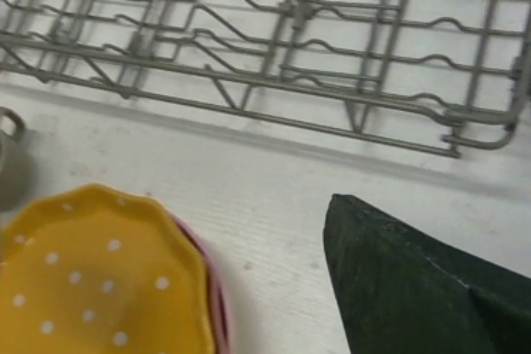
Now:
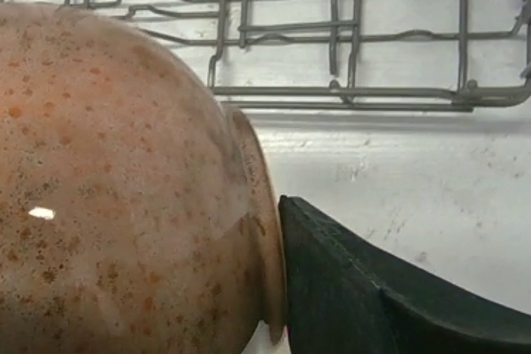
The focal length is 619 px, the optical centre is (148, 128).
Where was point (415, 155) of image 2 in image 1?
[405, 199]
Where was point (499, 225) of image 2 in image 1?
hidden
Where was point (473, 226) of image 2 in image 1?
hidden
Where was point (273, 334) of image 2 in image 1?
moved
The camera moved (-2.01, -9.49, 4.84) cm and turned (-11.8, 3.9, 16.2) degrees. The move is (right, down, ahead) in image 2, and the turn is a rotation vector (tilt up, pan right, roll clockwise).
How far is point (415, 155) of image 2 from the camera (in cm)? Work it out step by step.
Same point in image 1: (405, 199)
Lens distortion: small
Corrected for the turn = (405, 199) rotated by (11.8, -3.9, -16.2) degrees = (351, 5)
Parallax in y = 5 - 155 = -150 px
Pixels from centre = 5 - 128 = -123 px
Depth = (focal length × move down - pixels from centre × move ahead) / parallax = (619 × (-9.49) - (-123) × 4.84) / (-150) = (-5874.31 - (-595.32)) / (-150) = -5278.99 / (-150) = 35.2 cm
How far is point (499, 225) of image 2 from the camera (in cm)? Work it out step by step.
Same point in image 1: hidden, so can't triangulate
Estimated depth ≈ 33.0 cm
